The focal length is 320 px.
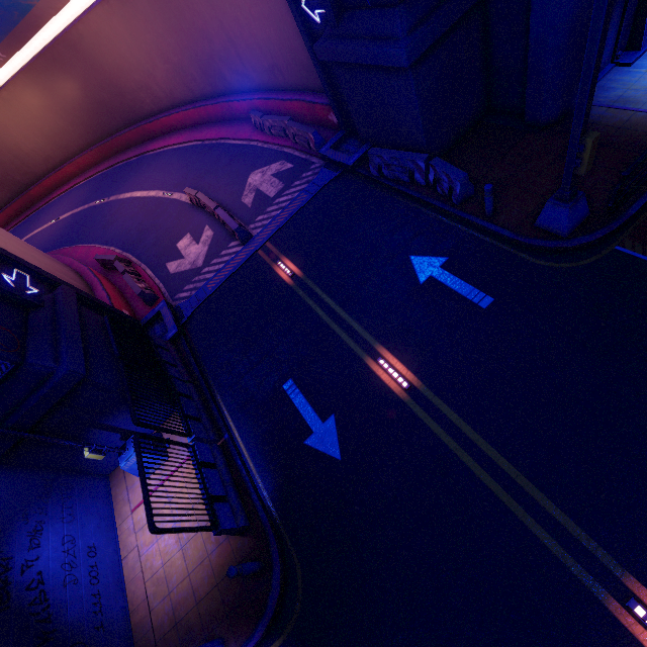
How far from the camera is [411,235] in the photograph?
1067cm

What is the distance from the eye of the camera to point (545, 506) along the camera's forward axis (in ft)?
20.3

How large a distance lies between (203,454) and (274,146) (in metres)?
16.0

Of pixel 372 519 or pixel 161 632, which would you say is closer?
pixel 372 519

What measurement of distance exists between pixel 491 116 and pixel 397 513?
1284 centimetres

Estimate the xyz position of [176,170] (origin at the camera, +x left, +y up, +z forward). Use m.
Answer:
(10.20, 10.62, 22.44)

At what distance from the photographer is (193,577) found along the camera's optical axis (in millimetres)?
8344

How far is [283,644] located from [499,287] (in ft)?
32.0

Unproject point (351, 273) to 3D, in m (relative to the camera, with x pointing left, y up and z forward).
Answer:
(-0.95, 1.71, 11.05)

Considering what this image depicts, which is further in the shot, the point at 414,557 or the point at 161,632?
the point at 161,632

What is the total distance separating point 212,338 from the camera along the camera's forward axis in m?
12.6

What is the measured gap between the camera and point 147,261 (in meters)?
18.0

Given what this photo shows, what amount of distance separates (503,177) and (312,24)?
27.8 feet

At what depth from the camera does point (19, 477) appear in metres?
9.05

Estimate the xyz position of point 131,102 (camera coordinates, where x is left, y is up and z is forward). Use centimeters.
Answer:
(1519, 1752, 2566)

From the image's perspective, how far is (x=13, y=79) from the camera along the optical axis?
2602 centimetres

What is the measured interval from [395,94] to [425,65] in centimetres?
115

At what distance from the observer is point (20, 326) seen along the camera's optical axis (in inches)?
356

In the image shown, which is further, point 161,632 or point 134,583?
point 134,583

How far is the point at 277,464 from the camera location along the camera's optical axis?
8.99 m

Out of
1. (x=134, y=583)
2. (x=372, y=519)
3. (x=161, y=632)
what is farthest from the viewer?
(x=134, y=583)

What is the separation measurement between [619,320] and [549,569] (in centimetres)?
522

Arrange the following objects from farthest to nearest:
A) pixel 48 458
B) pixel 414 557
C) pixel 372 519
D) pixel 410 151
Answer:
pixel 410 151
pixel 48 458
pixel 372 519
pixel 414 557
